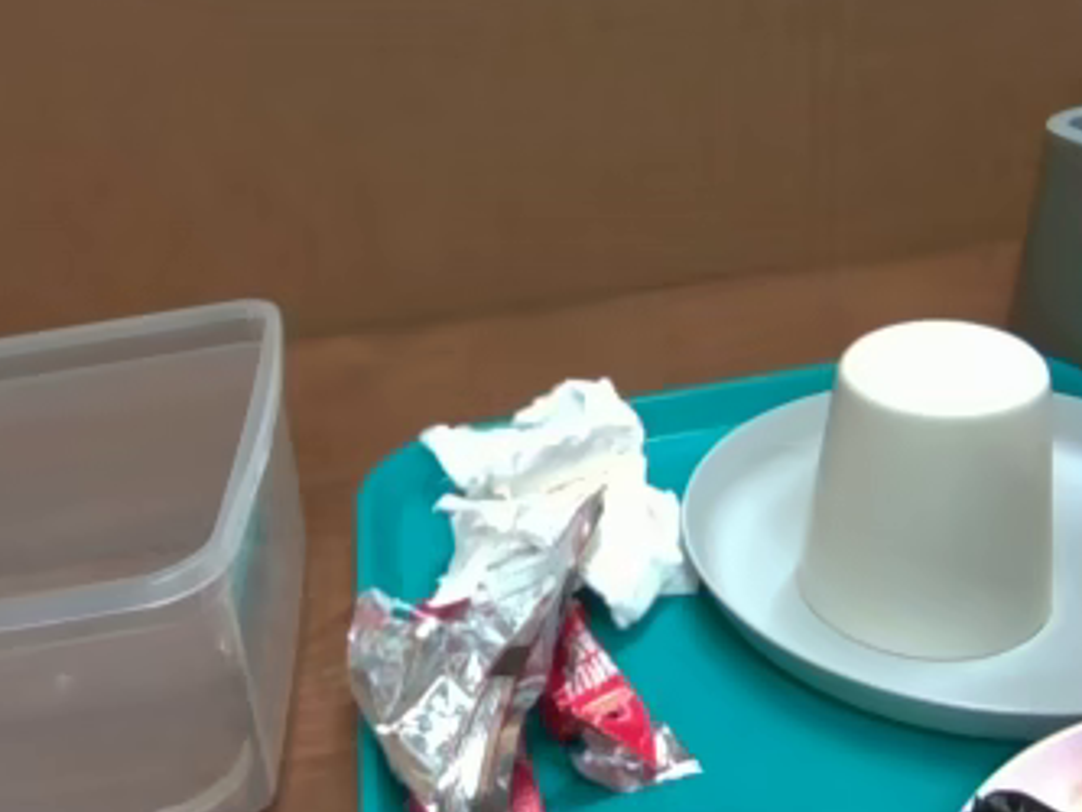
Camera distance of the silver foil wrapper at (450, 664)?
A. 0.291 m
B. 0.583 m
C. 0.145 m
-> A
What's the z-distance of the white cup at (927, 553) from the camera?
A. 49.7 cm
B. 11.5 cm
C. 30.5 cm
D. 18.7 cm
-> C
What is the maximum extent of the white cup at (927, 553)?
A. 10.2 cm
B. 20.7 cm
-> A
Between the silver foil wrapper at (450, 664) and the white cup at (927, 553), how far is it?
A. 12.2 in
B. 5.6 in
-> B
